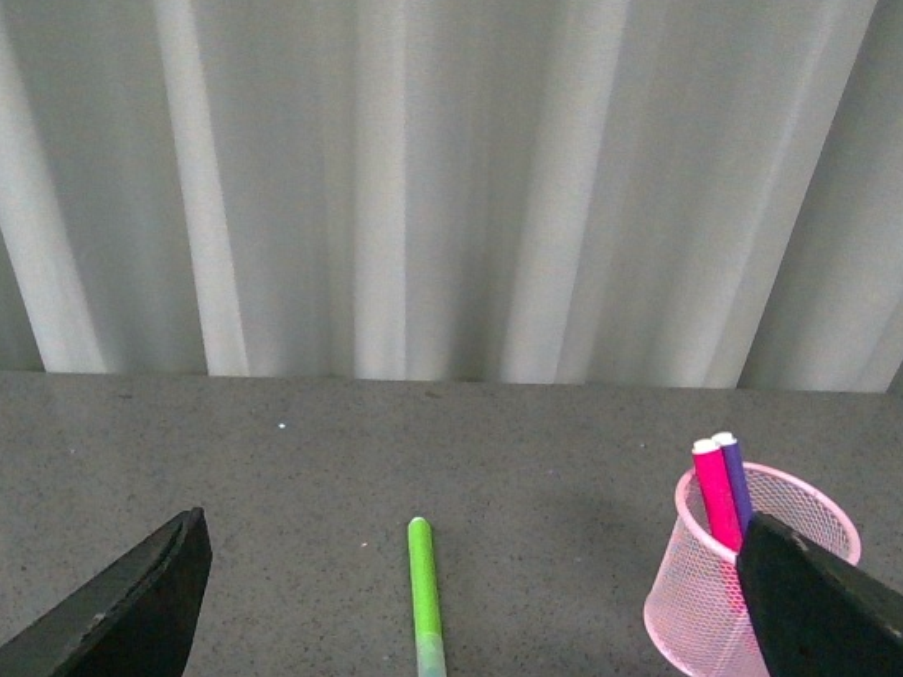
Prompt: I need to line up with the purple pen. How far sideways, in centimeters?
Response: right by 16.2 cm

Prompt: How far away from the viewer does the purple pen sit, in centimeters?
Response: about 34.8 cm

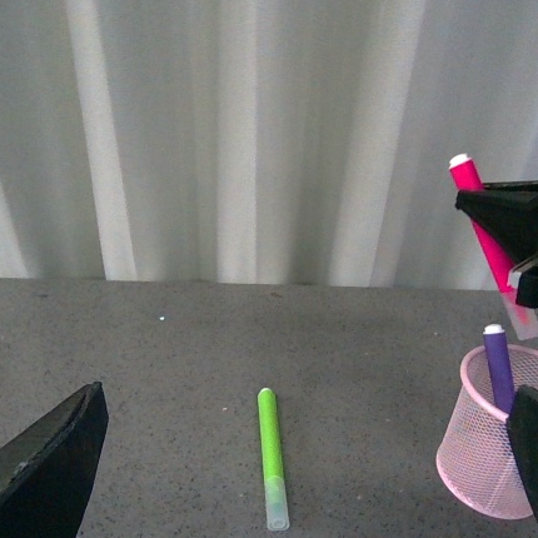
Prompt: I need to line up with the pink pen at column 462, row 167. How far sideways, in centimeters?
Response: right by 11.5 cm

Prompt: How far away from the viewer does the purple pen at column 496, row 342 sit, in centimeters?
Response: about 36.6 cm

